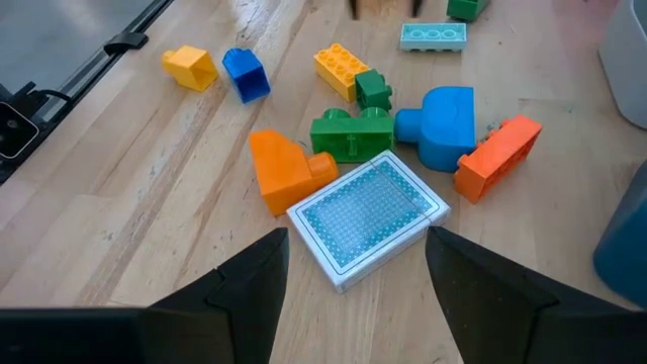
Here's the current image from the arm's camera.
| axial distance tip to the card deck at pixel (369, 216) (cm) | 10 |
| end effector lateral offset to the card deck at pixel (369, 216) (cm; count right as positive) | 2 |
